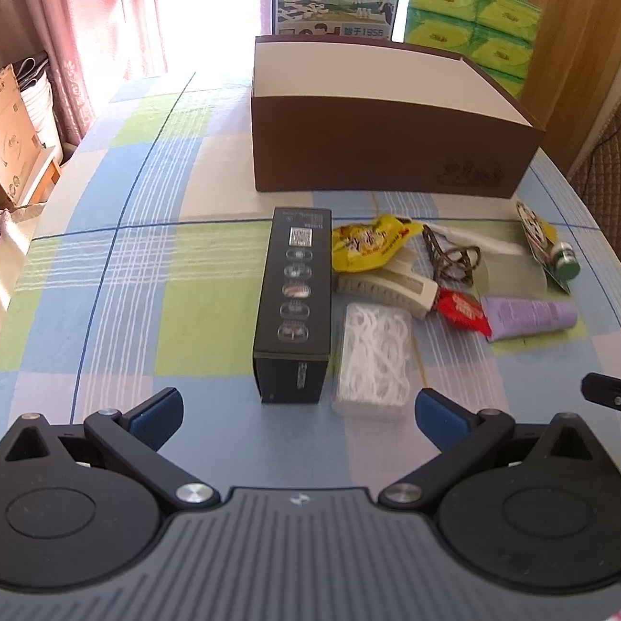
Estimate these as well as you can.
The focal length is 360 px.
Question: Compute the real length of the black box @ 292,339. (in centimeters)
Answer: 14.2

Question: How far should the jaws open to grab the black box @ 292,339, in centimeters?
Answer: 4.3

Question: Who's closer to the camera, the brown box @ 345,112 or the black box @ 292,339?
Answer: black box

